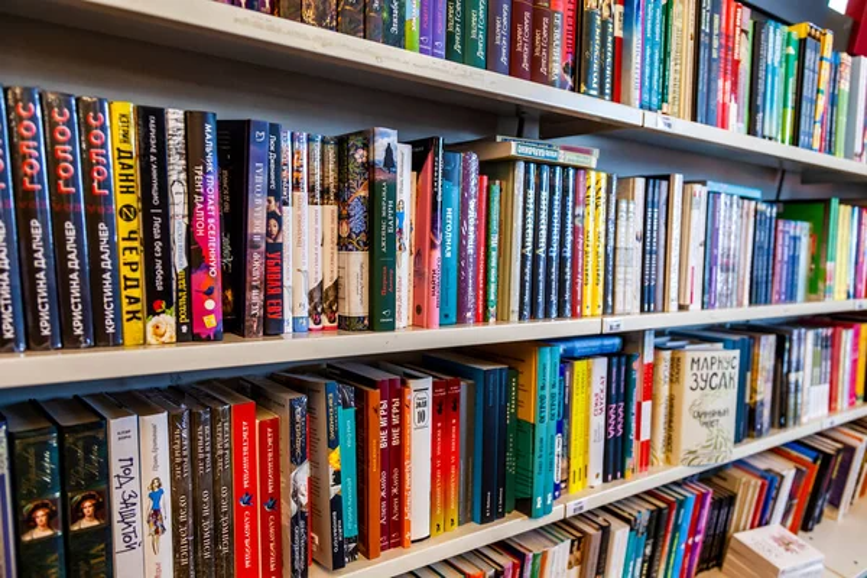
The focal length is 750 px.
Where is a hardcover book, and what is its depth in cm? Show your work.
Position in the image: (32, 218)
Endpoints: (20, 88), (46, 348)
Size in the image = √((46 − 20)² + (348 − 88)²) = 261 px
Real size ≈ 20.9 cm
Distance from the camera = focal length × real size ÷ size in the image = 750 × 20.9 ÷ 261 = 60.1 cm
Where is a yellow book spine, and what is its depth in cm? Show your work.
Position in the image: (127, 221)
Endpoints: (122, 103), (133, 343)
Size in the image = √((133 − 122)² + (343 − 103)²) = 240 px
Real size ≈ 20.7 cm
Distance from the camera = focal length × real size ÷ size in the image = 750 × 20.7 ÷ 240 = 64.7 cm
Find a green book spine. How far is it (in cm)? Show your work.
Position in the image: (383, 227)
Endpoints: (382, 330), (383, 129)
Size in the image = √((383 − 382)² + (330 − 129)²) = 201 px
Real size ≈ 21.0 cm
Distance from the camera = focal length × real size ÷ size in the image = 750 × 21.0 ÷ 201 = 78.4 cm
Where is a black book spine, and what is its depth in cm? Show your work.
Position in the image: (68, 217)
Endpoints: (57, 93), (77, 347)
Size in the image = √((77 − 57)² + (347 − 93)²) = 255 px
Real size ≈ 20.9 cm
Distance from the camera = focal length × real size ÷ size in the image = 750 × 20.9 ÷ 255 = 61.5 cm
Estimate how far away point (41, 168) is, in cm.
60.4
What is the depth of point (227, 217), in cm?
71.5
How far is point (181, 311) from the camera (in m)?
0.679
